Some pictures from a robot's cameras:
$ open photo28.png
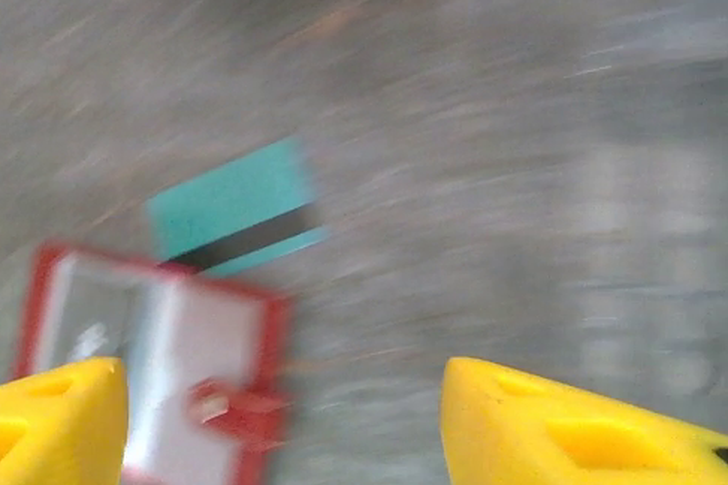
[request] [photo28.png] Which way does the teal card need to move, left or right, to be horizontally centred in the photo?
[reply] Right
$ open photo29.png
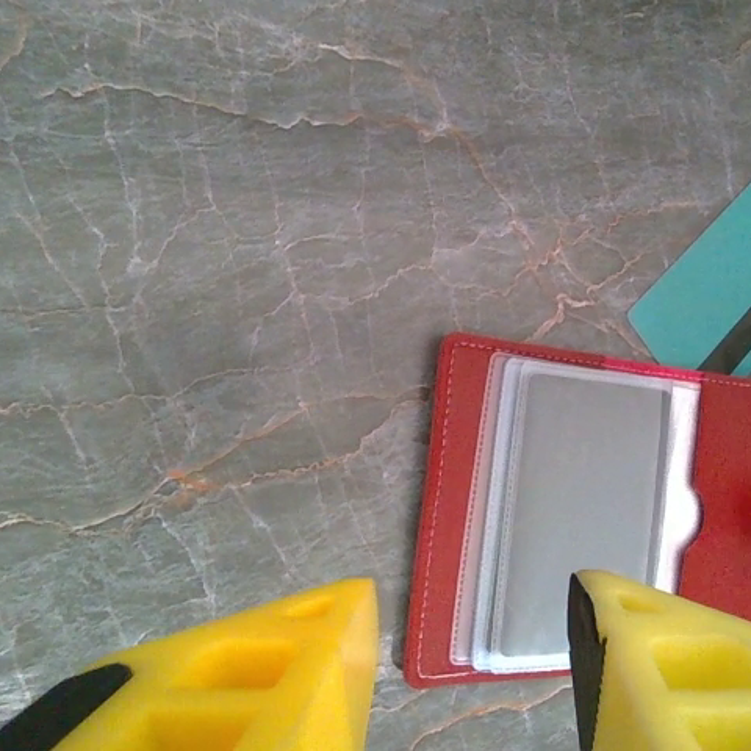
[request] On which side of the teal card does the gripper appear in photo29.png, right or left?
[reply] Left
